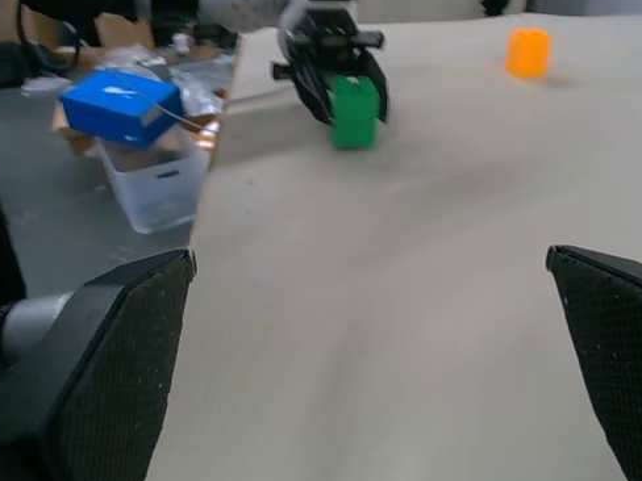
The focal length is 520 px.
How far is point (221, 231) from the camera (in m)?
0.291
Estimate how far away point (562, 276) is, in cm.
10.1
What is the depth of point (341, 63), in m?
0.401
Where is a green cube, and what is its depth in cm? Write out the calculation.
Pixel: (354, 111)
Edges: (355, 78), (355, 149)
Span in pixels = 149 - 78 = 71 px
Actual span: about 5.0 cm
Depth = focal length * actual span / span in pixels = 520 * 5.0 / 71 = 36.6 cm
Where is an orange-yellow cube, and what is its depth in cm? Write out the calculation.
Pixel: (529, 51)
Edges: (525, 79), (531, 28)
Span in pixels = sqrt((531 - 525)^2 + (79 - 28)^2) = 51 px
Actual span: about 4.9 cm
Depth = focal length * actual span / span in pixels = 520 * 4.9 / 51 = 50.0 cm
